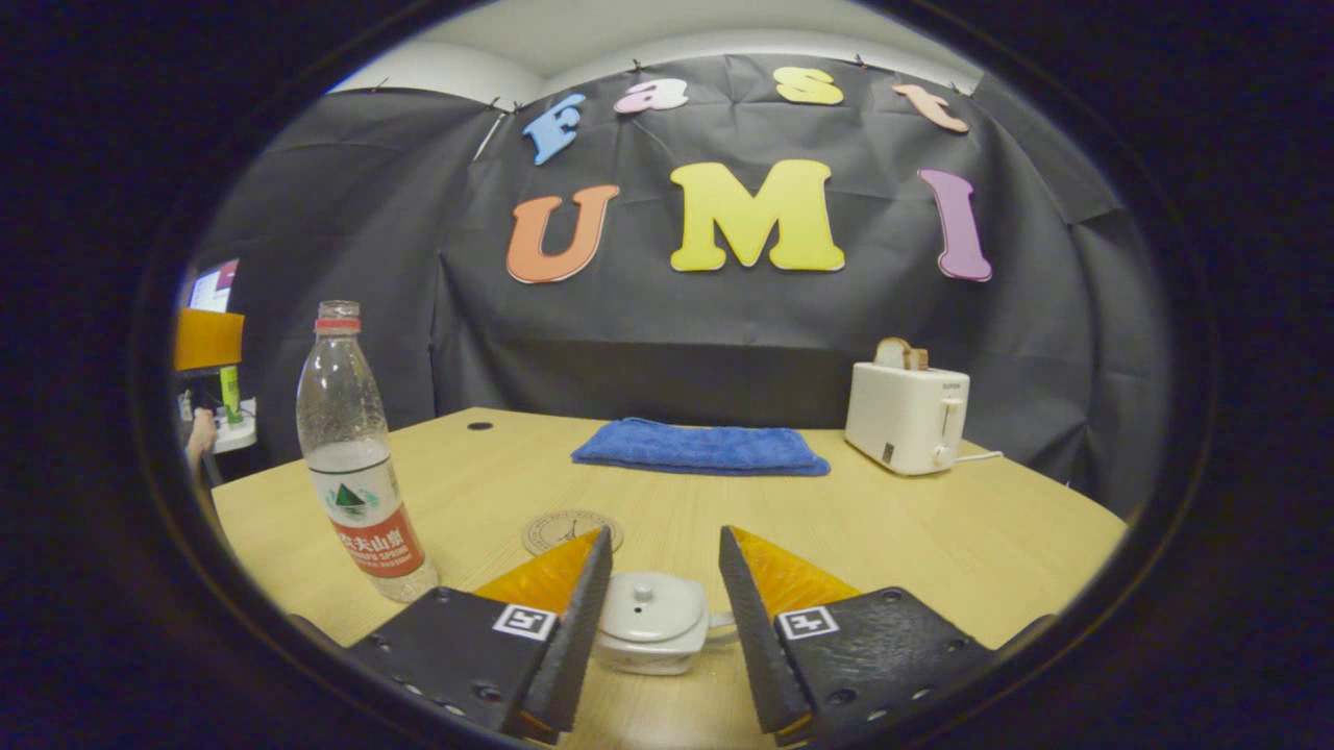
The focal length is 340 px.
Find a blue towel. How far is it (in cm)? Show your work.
Location: (637, 444)
Endpoints: (588, 441), (819, 456)
Span in the image = √((819 − 588)² + (456 − 441)²) = 231 px
Physical span ≈ 33.8 cm
Distance from the camera = focal length × physical span / span in the image = 340 × 33.8 / 231 = 49.7 cm
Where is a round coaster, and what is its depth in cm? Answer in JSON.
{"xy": [563, 524], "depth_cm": 30.5}
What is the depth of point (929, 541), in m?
0.238
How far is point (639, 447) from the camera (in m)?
0.483
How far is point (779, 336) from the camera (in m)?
0.639
